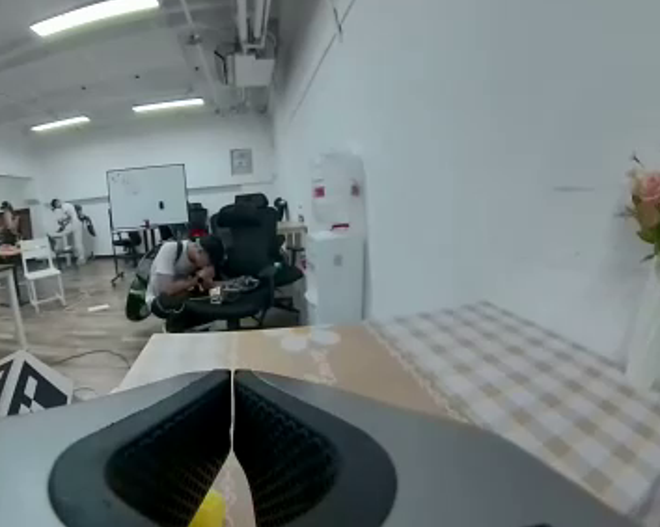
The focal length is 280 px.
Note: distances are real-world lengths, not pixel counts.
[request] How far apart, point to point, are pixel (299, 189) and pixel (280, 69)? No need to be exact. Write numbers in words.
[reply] One hundred ninety centimetres.
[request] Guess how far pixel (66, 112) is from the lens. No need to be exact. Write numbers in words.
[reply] Three hundred two centimetres.
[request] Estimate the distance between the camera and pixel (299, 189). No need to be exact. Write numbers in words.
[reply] Three hundred forty-one centimetres.
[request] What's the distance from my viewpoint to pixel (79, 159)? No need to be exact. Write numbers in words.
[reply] Three hundred forty-two centimetres.
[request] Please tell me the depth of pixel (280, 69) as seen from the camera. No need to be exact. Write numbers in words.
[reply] Three hundred fifty-one centimetres.
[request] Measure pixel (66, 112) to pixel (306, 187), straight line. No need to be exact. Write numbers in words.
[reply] Four hundred fifty-four centimetres.
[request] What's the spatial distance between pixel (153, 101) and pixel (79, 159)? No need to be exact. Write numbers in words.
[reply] One hundred seventy-six centimetres.
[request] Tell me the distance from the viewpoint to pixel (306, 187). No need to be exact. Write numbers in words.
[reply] Three hundred centimetres.
